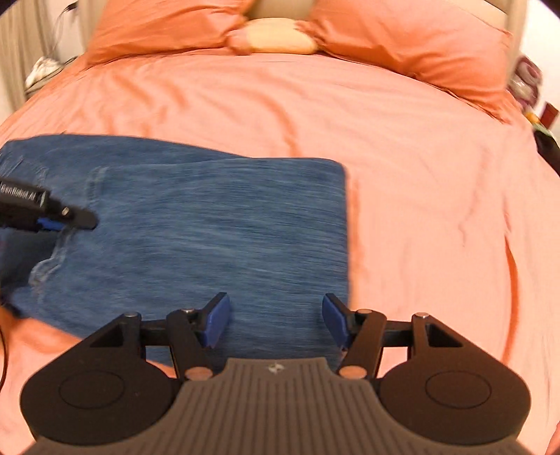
Tell me the distance between the camera and the point at (x=355, y=141).
A: 35.6 cm
B: 102.1 cm
C: 172.9 cm
D: 60.3 cm
Answer:
A: 35.6 cm
whats closer to the camera the pillows at (x=413, y=39) or the point at (x=474, y=289)
A: the pillows at (x=413, y=39)
B: the point at (x=474, y=289)
Answer:
B: the point at (x=474, y=289)
Looking at this photo, what's the depth of the point at (x=362, y=260)?
A: 3.8 cm
B: 24.7 cm
C: 13.2 cm
D: 7.1 cm
Answer:
B: 24.7 cm
Is the point at (x=477, y=122) further away from the camera than the point at (x=363, y=65)?
A: Yes
B: No
Answer:
B: No
Tell me the distance between the camera and the point at (x=345, y=62).
A: 279.1 cm
B: 129.9 cm
C: 599.7 cm
D: 60.4 cm
Answer:
D: 60.4 cm
Please report the distance between the lens and the point at (x=234, y=38).
A: 89.7 cm
B: 59.2 cm
C: 135.9 cm
D: 39.1 cm
Answer:
B: 59.2 cm
